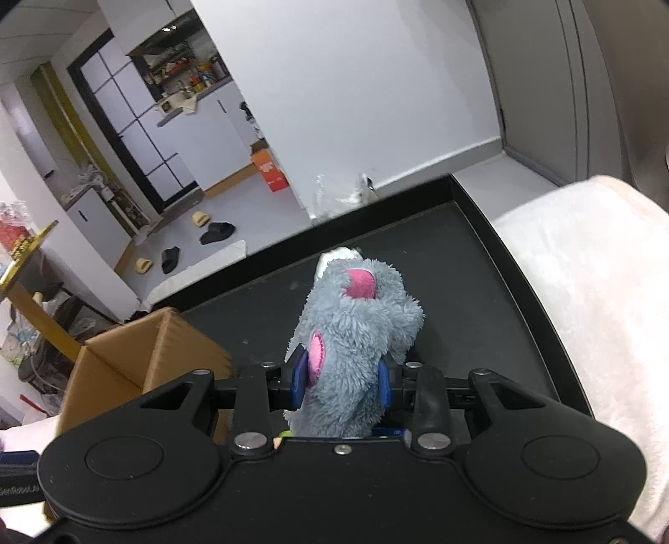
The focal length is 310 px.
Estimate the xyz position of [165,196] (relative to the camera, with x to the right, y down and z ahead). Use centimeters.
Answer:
(-163.2, -73.3, 245.1)

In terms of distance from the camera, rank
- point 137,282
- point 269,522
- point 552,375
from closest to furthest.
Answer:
point 269,522 → point 552,375 → point 137,282

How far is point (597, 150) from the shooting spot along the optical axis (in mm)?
613

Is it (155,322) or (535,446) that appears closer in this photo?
(535,446)

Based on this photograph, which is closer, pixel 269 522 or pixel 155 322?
pixel 269 522

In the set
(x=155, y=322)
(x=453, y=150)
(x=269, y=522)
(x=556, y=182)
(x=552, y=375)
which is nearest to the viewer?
(x=269, y=522)

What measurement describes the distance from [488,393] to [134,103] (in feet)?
9.548

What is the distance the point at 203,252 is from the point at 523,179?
1.509 m

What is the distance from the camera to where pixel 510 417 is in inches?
2.37

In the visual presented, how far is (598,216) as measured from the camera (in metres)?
0.200

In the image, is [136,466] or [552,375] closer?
[136,466]

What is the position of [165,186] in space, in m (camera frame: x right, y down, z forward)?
(-1.608, -0.808, 2.398)

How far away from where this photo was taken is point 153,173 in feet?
7.501

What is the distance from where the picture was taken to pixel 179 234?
187.2 centimetres

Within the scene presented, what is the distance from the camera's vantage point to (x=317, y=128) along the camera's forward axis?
95.9 cm

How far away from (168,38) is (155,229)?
155.2 centimetres

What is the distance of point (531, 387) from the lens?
156 millimetres

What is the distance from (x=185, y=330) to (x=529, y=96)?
1.135 meters

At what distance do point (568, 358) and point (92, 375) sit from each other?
1.250ft

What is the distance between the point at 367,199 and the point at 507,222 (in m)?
0.781

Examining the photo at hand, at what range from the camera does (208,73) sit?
1.761 meters

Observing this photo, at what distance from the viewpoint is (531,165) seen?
97.8 centimetres

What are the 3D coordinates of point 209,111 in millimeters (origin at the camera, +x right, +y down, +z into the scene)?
(-897, -1091, 1726)
